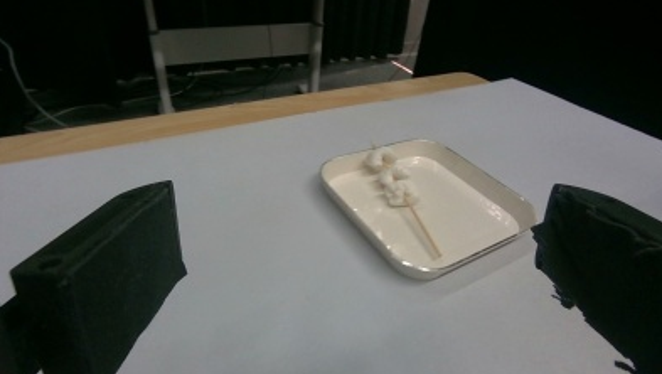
[INFO] depth at pixel [214, 169]: 0.35 m
[INFO] pixel [245, 14] range from camera: 1.72 m
[INFO] estimated 3D distance, pixel [214, 169] to the tray at [437, 272]: 0.22 m
